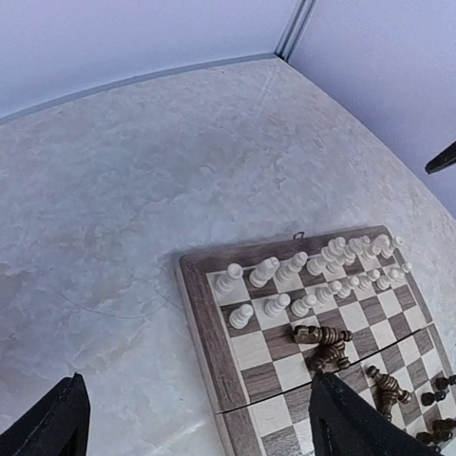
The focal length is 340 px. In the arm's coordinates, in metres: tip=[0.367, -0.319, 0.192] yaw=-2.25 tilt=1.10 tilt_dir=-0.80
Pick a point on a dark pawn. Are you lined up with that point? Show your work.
Dark pawn: pixel (443, 382)
Where the gripper would land if lowered straight down: (146, 422)
Error right in the picture ≈ 0.318 m
Error up in the picture ≈ 0.005 m
Picture right, in the arm's axes = (cos(yaw), sin(yaw)) = (cos(-2.25), sin(-2.25)) = (-0.628, -0.778)
Picture up, in the arm's axes = (-sin(yaw), cos(yaw)) = (0.778, -0.628)
Move = error right * picture right + error up * picture up = 0.318 * (-0.628, -0.778) + 0.005 * (0.778, -0.628) = (-0.196, -0.251) m
New position = tip + move = (0.367, -0.319) + (-0.196, -0.251) = (0.171, -0.570) m
Distance to move = sqrt((-0.196)^2 + (-0.251)^2) = 0.318 m
Lined up (within 0.02 m)? 0.318 >= 0.02, so no
